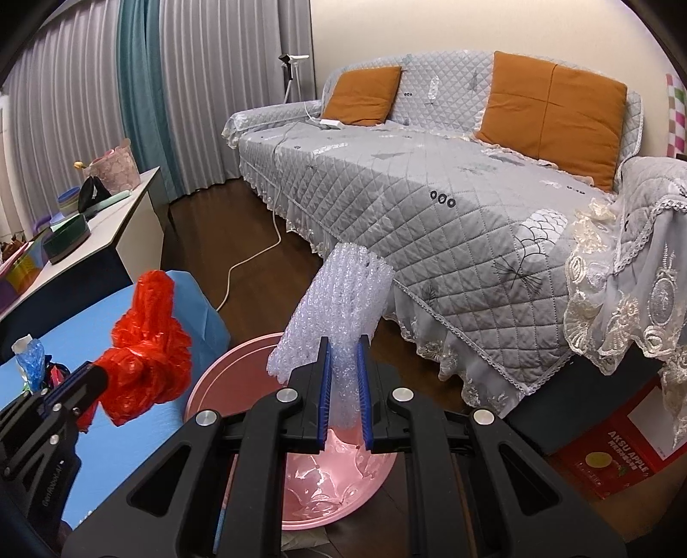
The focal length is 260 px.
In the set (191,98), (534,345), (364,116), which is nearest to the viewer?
(534,345)

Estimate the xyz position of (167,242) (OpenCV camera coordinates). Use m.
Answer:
(-0.995, -0.225, 1.245)

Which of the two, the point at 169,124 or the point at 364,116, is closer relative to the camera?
the point at 364,116

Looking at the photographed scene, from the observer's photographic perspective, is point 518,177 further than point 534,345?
Yes

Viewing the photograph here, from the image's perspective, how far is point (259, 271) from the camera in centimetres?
96.2

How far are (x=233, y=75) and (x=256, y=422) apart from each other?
8.038ft

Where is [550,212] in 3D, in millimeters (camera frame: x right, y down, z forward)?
(298, -100, 283)

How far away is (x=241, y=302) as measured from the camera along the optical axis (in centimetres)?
82.6

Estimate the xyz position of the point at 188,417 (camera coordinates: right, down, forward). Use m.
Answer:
(-0.175, 0.153, 0.231)

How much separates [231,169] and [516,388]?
2.386 metres

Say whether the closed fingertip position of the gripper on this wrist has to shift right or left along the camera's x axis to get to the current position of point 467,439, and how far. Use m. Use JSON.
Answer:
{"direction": "right", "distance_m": 0.035}

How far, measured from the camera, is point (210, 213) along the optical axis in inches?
58.90

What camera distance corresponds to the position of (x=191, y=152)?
172.5cm

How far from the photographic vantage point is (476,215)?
328 mm

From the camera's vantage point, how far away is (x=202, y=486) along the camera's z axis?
1.66 inches

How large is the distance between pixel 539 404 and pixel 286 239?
1072 mm

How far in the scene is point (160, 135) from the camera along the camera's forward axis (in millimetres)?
1466

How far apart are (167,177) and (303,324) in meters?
2.270

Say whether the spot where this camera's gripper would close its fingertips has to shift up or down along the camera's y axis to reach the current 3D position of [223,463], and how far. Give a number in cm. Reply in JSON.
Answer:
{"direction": "down", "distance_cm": 1.7}

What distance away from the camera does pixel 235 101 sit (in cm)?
168.2

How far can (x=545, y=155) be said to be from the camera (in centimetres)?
53.4

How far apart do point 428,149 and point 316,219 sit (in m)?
0.386

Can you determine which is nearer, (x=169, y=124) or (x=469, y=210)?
(x=469, y=210)

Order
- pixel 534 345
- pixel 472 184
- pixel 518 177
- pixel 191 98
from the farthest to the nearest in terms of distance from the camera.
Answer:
pixel 191 98 → pixel 518 177 → pixel 472 184 → pixel 534 345

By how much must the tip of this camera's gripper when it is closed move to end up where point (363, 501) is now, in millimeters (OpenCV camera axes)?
(17, 160, 45)

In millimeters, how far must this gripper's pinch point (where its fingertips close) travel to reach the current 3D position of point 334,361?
10

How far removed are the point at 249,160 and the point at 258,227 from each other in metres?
0.425
